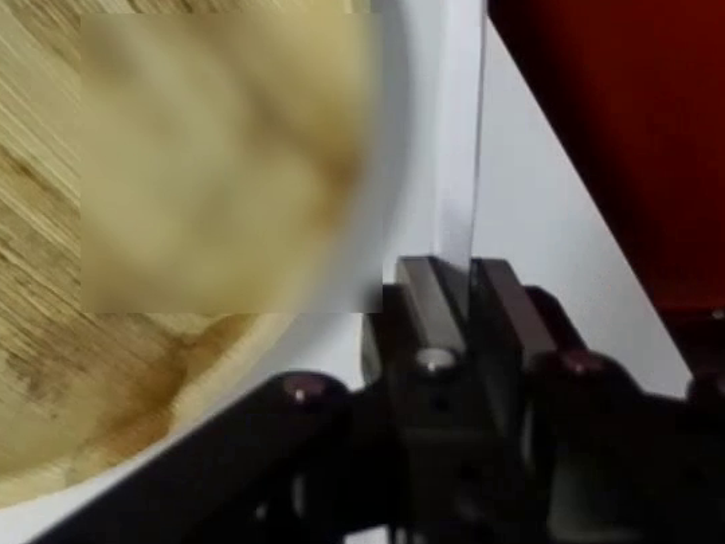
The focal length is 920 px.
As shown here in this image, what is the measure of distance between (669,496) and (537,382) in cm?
3.2

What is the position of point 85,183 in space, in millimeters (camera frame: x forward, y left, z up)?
(272, 84, 27)

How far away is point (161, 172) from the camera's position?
0.280 metres

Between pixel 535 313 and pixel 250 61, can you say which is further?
pixel 250 61

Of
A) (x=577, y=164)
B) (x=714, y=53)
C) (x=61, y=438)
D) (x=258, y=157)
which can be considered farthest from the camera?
(x=577, y=164)

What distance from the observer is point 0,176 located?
262mm

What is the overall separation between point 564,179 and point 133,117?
15.8 cm

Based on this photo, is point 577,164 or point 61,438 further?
point 577,164

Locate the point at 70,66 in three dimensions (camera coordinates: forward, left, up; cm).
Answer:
(27.1, 8.9, 6.3)

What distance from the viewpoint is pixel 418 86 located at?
0.319m

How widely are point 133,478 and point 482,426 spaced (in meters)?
0.040

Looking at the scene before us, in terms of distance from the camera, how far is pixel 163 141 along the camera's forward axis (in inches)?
11.04

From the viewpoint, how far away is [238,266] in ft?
0.928

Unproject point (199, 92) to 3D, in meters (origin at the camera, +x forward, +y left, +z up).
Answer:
(0.285, 0.052, 0.057)

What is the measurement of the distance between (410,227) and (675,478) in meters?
0.220

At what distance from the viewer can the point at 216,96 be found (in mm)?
287

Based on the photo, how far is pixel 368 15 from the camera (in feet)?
0.938

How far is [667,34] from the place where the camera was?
42.0 centimetres

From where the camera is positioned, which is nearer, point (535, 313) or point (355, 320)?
point (535, 313)

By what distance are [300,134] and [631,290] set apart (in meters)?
0.143

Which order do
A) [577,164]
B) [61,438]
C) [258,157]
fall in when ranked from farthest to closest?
[577,164]
[258,157]
[61,438]

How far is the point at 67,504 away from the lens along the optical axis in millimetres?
272

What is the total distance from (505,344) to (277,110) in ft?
0.563
